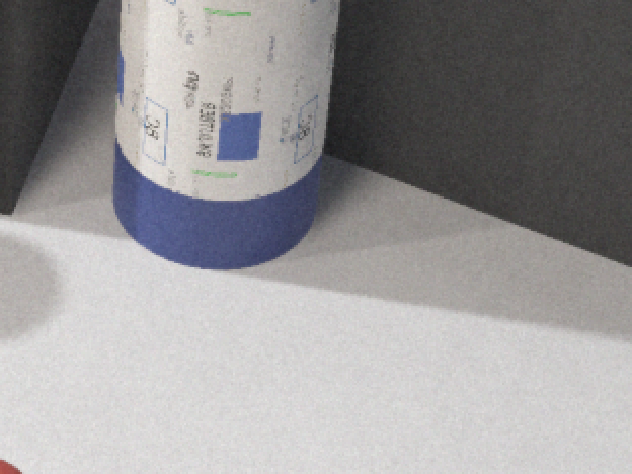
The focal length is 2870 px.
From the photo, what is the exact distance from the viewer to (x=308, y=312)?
1.19 m

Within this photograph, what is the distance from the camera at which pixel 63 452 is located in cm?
112.1

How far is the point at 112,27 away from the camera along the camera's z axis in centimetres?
131.1

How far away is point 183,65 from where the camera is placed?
3.703ft

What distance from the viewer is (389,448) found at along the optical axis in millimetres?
1137

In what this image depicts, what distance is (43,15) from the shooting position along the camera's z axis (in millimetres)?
1197

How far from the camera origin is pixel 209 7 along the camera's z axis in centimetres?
110.5
